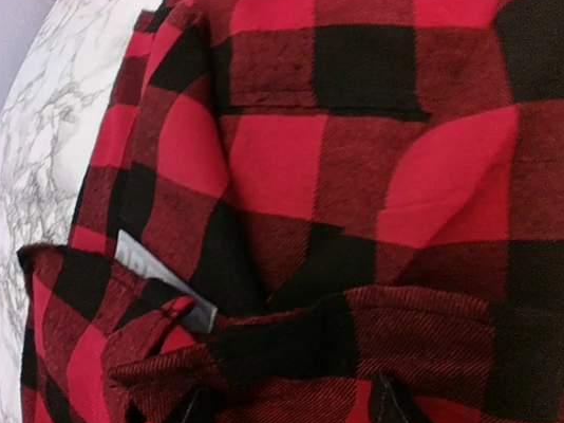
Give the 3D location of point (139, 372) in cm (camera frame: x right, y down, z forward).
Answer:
(-4.2, 4.7, 9.5)

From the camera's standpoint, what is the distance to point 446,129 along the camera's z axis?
0.300 ft

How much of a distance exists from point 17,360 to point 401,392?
1.009 ft

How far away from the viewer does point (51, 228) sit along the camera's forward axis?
0.24 meters

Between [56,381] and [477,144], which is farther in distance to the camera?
[56,381]

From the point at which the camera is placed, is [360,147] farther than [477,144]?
Yes

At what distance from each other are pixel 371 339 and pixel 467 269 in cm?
3.1

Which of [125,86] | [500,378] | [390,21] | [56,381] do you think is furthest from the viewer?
[125,86]

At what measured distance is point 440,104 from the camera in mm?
101

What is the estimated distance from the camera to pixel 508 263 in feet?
0.26

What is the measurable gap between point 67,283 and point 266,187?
102mm

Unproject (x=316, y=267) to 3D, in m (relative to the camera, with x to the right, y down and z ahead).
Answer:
(0.010, 0.017, 0.108)

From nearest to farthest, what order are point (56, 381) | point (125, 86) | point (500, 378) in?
point (500, 378) → point (56, 381) → point (125, 86)

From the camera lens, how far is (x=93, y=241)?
0.18 m

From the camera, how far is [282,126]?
0.14 m

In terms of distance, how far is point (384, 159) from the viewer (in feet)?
0.38

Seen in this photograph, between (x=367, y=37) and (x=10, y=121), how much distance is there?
0.48m

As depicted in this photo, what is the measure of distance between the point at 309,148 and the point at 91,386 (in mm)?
131

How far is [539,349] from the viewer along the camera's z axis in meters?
0.07

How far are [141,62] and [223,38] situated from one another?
0.253 feet

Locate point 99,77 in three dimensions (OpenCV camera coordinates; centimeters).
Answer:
(-14.6, -10.7, 25.4)

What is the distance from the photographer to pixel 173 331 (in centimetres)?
11.1
